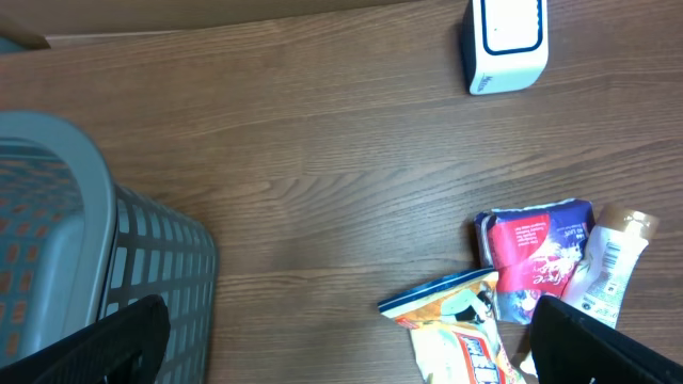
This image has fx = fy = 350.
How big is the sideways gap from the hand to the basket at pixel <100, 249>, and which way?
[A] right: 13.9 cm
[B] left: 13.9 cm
[B] left: 13.9 cm
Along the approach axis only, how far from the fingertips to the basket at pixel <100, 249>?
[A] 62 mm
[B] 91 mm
[B] 91 mm
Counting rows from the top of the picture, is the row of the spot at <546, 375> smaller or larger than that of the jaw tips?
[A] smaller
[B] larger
[B] larger
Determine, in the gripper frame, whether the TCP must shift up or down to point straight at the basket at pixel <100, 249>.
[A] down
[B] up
[A] down
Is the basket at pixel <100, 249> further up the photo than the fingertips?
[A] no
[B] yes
[B] yes
